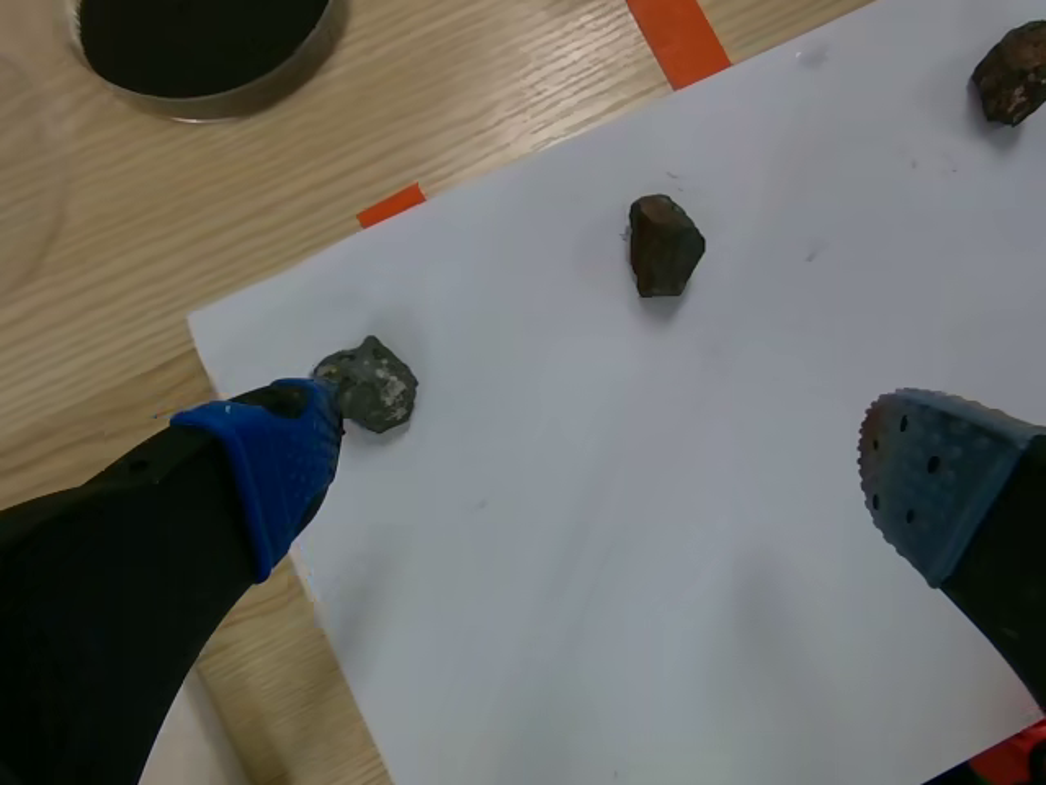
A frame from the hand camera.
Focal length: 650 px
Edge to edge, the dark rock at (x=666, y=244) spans 21 mm.
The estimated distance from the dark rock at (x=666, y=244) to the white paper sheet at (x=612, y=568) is 90 mm.
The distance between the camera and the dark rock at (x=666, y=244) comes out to 170 mm.
